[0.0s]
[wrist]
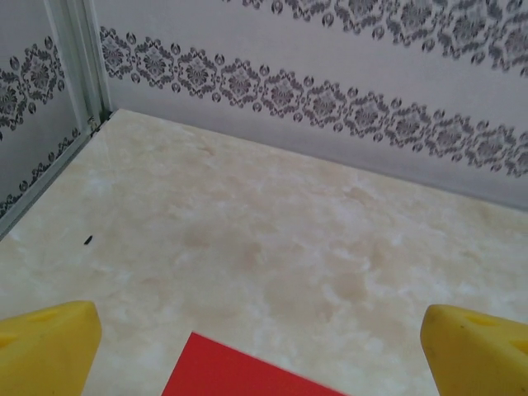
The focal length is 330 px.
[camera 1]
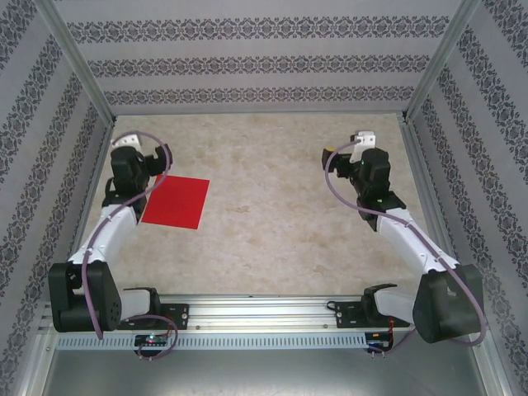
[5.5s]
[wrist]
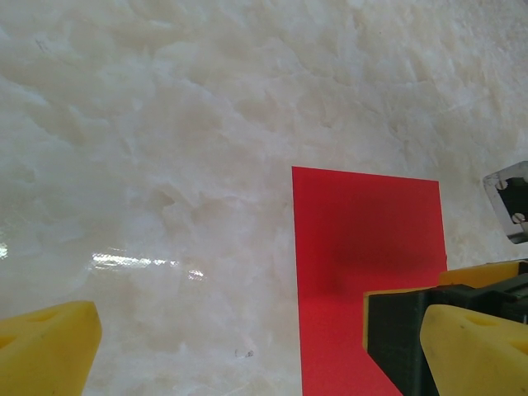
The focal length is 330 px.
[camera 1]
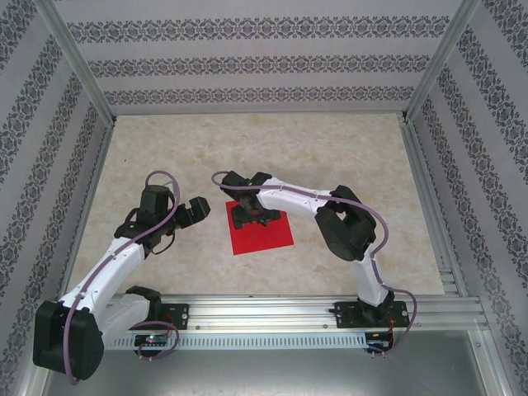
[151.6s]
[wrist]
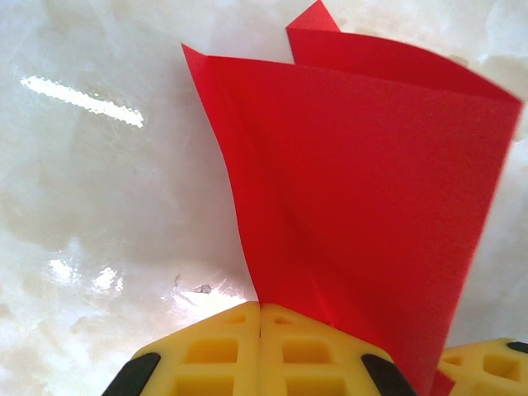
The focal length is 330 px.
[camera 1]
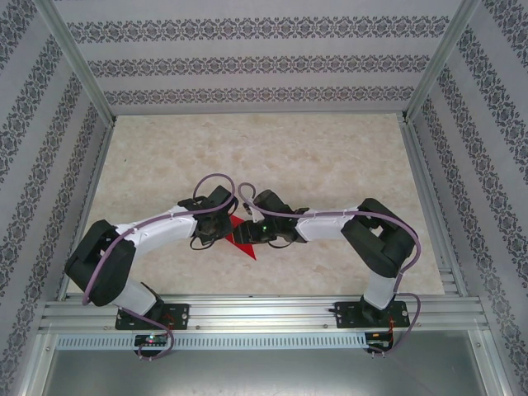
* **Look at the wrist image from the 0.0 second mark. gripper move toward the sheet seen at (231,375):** 2.4 centimeters left, 17.8 centimeters down, 10.9 centimeters forward
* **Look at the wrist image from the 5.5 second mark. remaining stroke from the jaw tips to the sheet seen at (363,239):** 15.7 centimeters
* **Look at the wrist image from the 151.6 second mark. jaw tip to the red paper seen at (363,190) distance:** 4.6 centimeters
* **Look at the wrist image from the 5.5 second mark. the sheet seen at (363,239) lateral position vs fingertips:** 8.4 centimeters right
